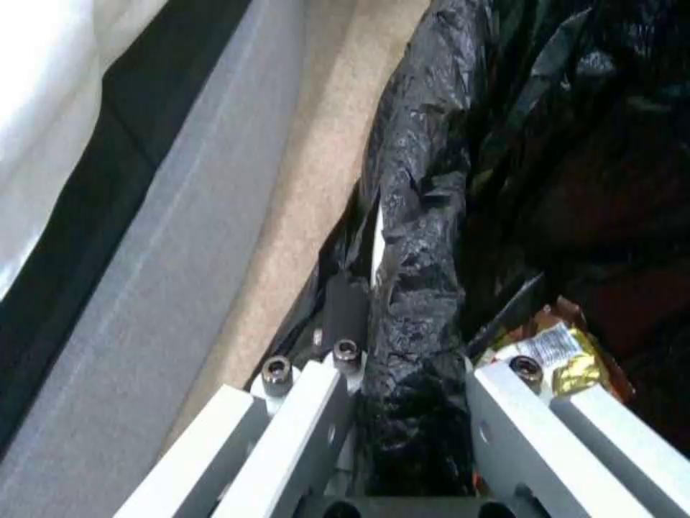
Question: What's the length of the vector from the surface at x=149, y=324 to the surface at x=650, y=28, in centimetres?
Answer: 45.9

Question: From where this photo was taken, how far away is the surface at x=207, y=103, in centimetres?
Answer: 46.2

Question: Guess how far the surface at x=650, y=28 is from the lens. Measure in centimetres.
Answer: 15.0

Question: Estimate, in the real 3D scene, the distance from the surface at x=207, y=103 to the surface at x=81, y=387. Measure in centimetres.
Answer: 28.7

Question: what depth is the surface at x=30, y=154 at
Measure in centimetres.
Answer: 23.8

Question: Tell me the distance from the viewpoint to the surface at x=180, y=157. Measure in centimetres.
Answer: 42.9

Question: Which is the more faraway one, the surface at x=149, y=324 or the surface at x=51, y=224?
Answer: surface at x=149, y=324

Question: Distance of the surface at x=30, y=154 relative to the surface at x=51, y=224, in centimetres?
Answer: 8.5

